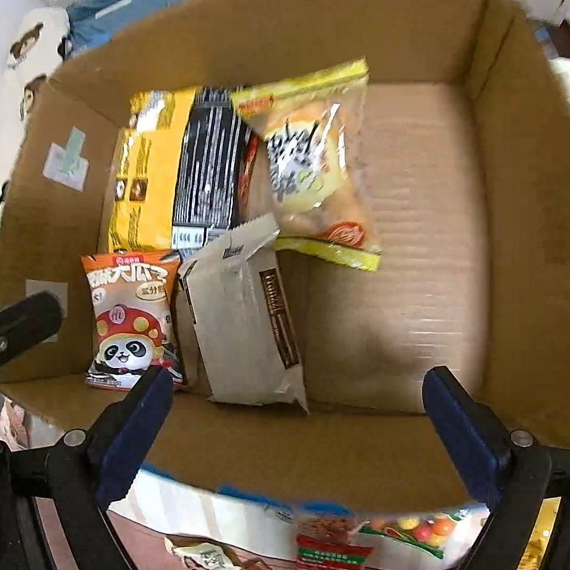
Operator: Sweeping your gaze down the frame from its upper edge, which would you notice first, the beige wrapped bar or the yellow packet at (145, 173)?
Robot: the yellow packet
Operator: Would you be wrong to say the open cardboard box at (532, 173) is in neither the centre nor the right of the picture?
Robot: yes
Operator: Ignoring the half of the frame that the part of the candy bag at (415, 533) is missing from, which half remains to look at, left or right?
Robot: right
Operator: Going straight to the beige wrapped bar from the yellow packet at (145, 173), does the wrist move toward the image's right or left side?
Robot: right
Operator: If the orange panda snack bag at (132, 318) were slid sideways to the nearer side edge of the photo, which edge would it reach, right or left?
Robot: left
